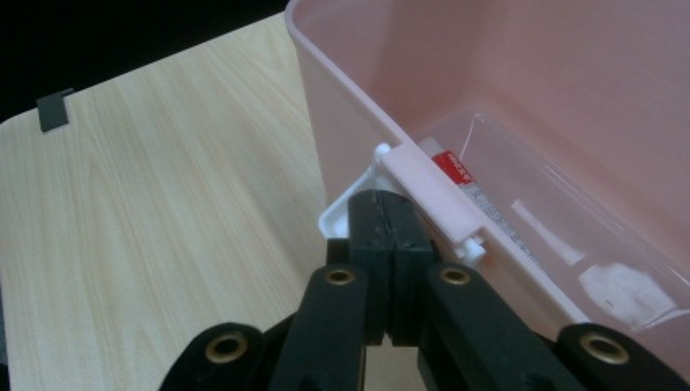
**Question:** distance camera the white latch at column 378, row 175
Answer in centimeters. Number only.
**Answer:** 8.7

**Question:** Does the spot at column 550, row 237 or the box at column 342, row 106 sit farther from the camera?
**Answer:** spot at column 550, row 237

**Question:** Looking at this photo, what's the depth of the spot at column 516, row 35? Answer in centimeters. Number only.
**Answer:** 21.9

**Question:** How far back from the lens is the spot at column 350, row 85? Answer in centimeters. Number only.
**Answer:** 9.2

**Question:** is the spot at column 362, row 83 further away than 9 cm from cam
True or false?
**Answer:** True.

